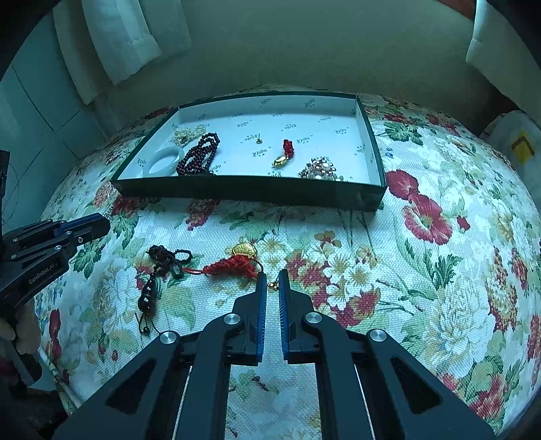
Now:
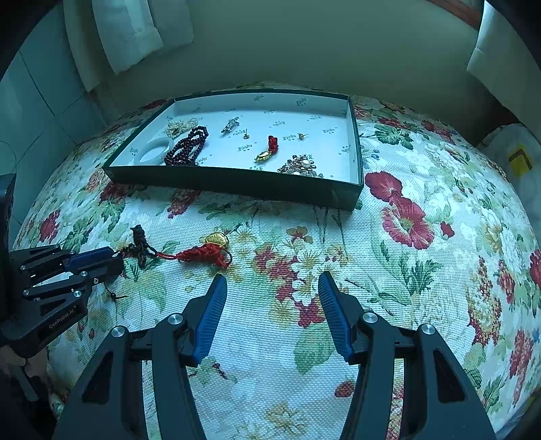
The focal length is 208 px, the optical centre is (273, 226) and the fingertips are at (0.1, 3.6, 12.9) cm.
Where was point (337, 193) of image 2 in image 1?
[362, 196]
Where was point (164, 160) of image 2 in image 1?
[175, 170]
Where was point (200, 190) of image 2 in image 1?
[218, 199]
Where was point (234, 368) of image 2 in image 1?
[275, 379]
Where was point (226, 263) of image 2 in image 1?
[257, 274]
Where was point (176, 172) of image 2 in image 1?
[191, 182]
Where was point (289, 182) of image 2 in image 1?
[312, 187]
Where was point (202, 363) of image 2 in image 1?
[242, 376]
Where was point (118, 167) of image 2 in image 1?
[127, 180]
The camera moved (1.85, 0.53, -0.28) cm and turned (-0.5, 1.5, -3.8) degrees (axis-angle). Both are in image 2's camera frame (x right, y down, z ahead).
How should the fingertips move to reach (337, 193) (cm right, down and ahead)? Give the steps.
Same point in image 1: (362, 196)
Lens distortion: too large to triangulate
Estimated depth ≈ 17.0 cm
Right of the camera ≈ 5.5 cm
Down from the camera ≈ -2.9 cm
From the fingertips = (right, down, depth) - fingertips = (5.5, -2.9, 17.0) - (0.1, 3.6, 12.9) = (5.4, -6.5, 4.1) cm
Would the fingertips close on that exact spot? no
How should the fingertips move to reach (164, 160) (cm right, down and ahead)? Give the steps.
Same point in image 1: (175, 170)
Lens distortion: too large to triangulate
Estimated depth ≈ 23.6 cm
Right of the camera ≈ -14.3 cm
Down from the camera ≈ -8.8 cm
From the fingertips = (right, down, depth) - fingertips = (-14.3, -8.8, 23.6) - (0.1, 3.6, 12.9) = (-14.4, -12.4, 10.7) cm
Would the fingertips close on that exact spot? no
